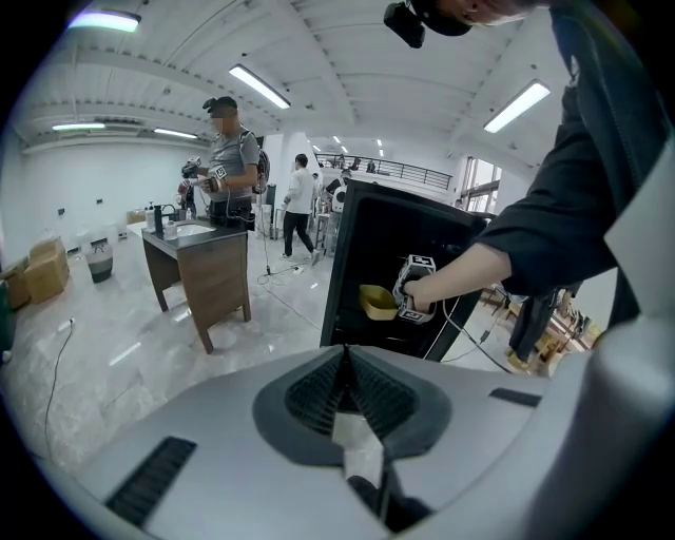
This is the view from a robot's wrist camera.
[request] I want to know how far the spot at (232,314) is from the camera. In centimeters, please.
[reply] 122.1 cm
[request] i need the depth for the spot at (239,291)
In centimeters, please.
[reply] 104.2 cm
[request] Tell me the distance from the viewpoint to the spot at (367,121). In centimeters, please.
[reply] 244.6 cm
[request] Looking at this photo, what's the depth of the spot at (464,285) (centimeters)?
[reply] 26.9 cm
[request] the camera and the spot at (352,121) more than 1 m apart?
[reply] yes
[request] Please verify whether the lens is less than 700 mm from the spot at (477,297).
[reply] yes
